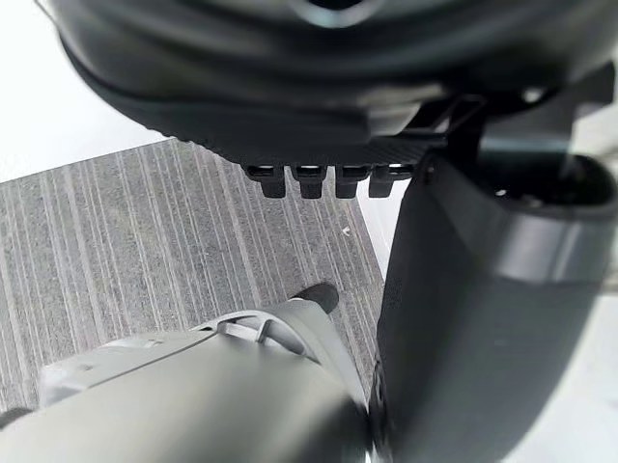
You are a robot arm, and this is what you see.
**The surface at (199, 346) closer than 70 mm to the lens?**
no

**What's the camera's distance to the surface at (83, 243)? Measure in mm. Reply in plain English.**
The camera is separated from the surface at (83, 243) by 577 mm.

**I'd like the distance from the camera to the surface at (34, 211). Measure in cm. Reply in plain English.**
Looking through the camera, the surface at (34, 211) is about 57.6 cm away.

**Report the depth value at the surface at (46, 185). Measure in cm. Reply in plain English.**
Relative to the camera, the surface at (46, 185) sits at a depth of 58.5 cm.

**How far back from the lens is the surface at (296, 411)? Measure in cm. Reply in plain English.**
The surface at (296, 411) is at a depth of 8.2 cm.

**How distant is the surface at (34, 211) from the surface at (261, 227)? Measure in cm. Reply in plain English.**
Between the surface at (261, 227) and the surface at (34, 211), the distance is 45.5 cm.

